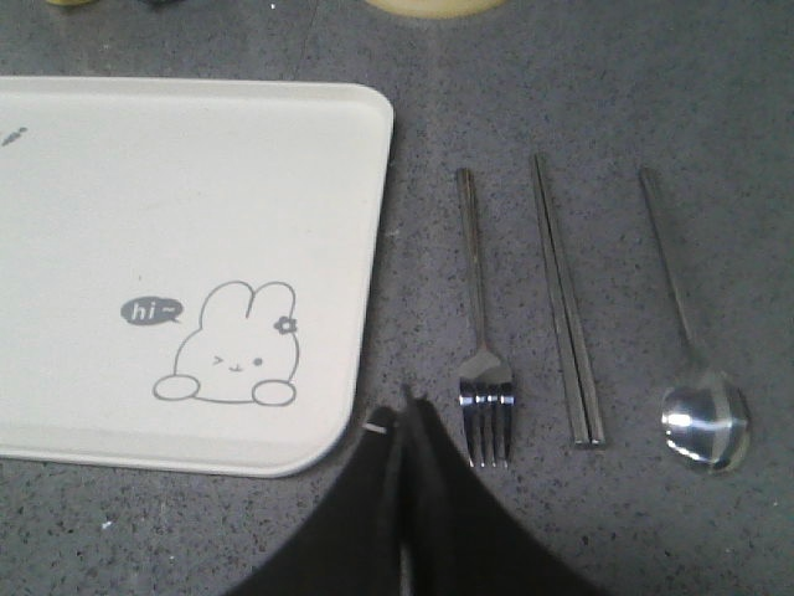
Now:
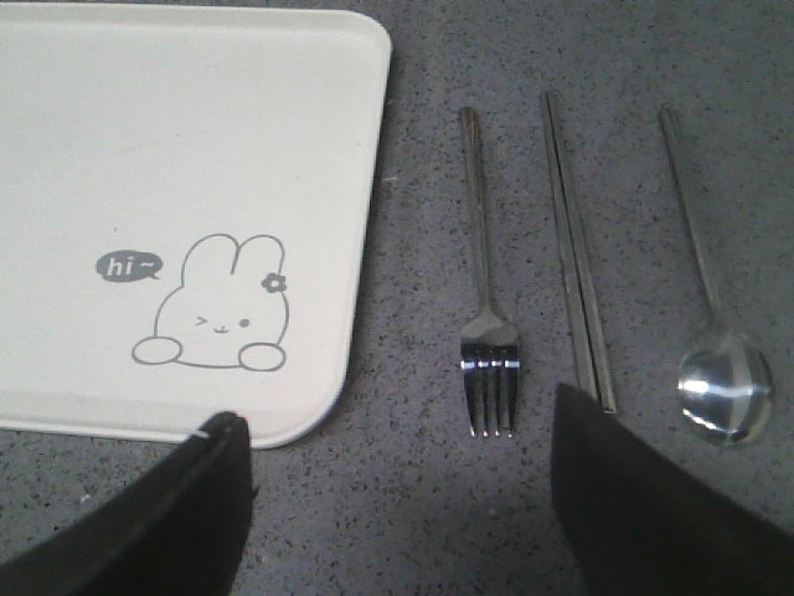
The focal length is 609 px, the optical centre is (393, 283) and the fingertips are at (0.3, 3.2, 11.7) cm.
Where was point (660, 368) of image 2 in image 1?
[645, 402]
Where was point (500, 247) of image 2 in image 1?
[495, 292]
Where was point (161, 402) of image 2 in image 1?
[180, 435]
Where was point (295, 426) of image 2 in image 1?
[305, 456]
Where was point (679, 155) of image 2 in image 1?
[658, 210]
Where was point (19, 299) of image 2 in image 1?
[49, 341]
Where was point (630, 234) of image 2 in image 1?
[615, 280]
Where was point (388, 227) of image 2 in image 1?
[391, 275]
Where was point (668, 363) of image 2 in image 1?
[652, 397]
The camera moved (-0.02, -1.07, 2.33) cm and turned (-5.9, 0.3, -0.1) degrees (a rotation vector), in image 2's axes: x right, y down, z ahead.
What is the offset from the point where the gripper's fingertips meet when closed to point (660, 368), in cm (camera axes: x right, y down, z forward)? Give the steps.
Match in image 1: (645, 402)
Lens distortion: small
With the camera's turn undone = (645, 402) rotated by (5.9, -0.3, 0.1) degrees = (637, 338)
Disparity in y = 338 - 368 = -30 px
Pixels from centre = 338 - 283 = 55 px
Depth = (focal length · move down - pixels from centre · move ahead) / disparity = (609 · (-1.07) - 55 · 2.33) / (-30) = (-651.63 - 128.15) / (-30) = -779.78 / (-30) = 26.0 cm
Right of the camera = (x - centre x) · depth / focal length = (660 - 393) · 26.0 / 609 = 11.4 cm
Down from the camera = (y - centre y) · depth / focal length = (368 - 283) · 26.0 / 609 = 3.6 cm
From the fingertips = (right, down, depth) - fingertips = (11.4, 3.6, 26.0) - (0.3, 3.2, 11.7) = (11.1, 0.4, 14.3) cm
Between the fingers? no
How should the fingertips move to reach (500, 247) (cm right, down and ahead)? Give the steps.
Match in image 1: (495, 292)
Lens distortion: small
With the camera's turn undone = (495, 292) rotated by (5.9, -0.3, 0.1) degrees = (492, 229)
Disparity in y = 229 - 247 = -18 px
Pixels from centre = 229 - 283 = -54 px
Depth = (focal length · move down - pixels from centre · move ahead) / disparity = (609 · (-1.07) - (-54) · 2.33) / (-18) = (-651.63 - (-125.82)) / (-18) = -525.81 / (-18) = 29.2 cm
Right of the camera = (x - centre x) · depth / focal length = (500 - 393) · 29.2 / 609 = 5.1 cm
Down from the camera = (y - centre y) · depth / focal length = (247 - 283) · 29.2 / 609 = -1.7 cm
From the fingertips = (right, down, depth) - fingertips = (5.1, -1.7, 29.2) - (0.3, 3.2, 11.7) = (4.8, -4.9, 17.5) cm
Between the fingers? no
